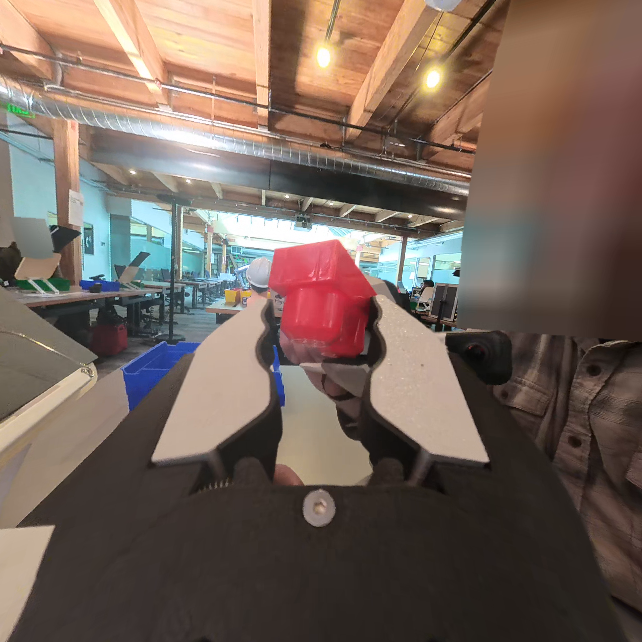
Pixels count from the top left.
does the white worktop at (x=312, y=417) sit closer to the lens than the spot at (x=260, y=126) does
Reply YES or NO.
YES

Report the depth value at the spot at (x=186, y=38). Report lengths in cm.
287 centimetres

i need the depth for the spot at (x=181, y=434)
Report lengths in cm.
7 centimetres

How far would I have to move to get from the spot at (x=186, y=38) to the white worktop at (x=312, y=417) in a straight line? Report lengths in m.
4.20 metres

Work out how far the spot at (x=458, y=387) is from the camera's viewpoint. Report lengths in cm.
8 centimetres

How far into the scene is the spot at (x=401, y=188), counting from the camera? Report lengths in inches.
183 inches

